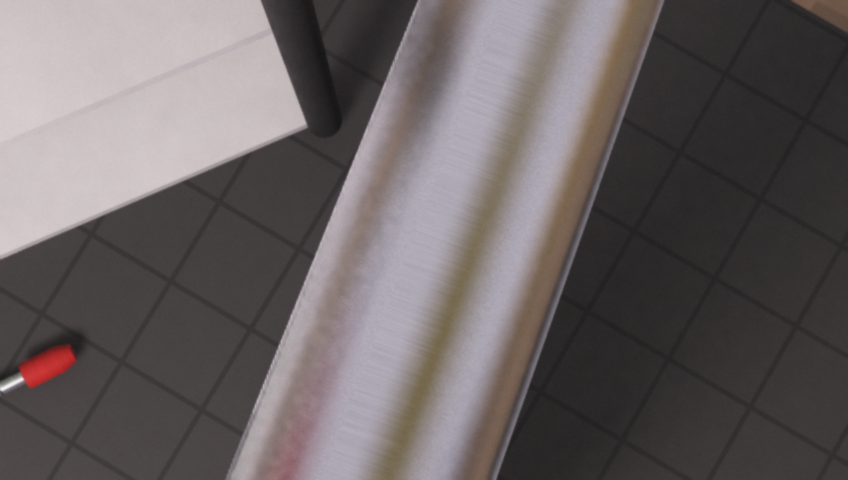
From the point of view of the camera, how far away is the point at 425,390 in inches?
16.70

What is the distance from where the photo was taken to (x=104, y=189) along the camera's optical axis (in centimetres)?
79.7

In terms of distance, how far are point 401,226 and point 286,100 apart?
1.226ft

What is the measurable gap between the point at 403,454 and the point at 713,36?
45.0 cm

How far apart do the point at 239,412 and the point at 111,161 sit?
13.5 cm

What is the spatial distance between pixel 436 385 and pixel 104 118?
0.418m

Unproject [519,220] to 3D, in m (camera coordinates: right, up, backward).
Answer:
(0.025, 0.005, -0.443)

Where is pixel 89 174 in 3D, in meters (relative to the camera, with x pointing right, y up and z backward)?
(-0.161, 0.031, -0.797)

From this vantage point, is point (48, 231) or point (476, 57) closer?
point (476, 57)

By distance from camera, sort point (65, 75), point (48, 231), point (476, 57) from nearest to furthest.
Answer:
point (476, 57) < point (65, 75) < point (48, 231)

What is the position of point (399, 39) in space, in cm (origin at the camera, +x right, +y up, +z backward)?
(-1.2, 9.8, -81.5)

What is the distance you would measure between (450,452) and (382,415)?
0.020 metres

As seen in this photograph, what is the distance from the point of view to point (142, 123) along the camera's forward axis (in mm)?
800

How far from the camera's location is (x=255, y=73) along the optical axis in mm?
803

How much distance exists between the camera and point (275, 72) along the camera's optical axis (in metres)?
0.803

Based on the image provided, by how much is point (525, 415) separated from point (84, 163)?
0.244 meters

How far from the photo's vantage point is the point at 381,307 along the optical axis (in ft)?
1.412

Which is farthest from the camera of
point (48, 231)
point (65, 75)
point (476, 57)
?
point (48, 231)

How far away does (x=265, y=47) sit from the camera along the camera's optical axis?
2.640 feet

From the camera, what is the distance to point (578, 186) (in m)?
0.458

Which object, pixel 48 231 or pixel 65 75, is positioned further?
pixel 48 231

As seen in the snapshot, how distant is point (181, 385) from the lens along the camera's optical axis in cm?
79.6
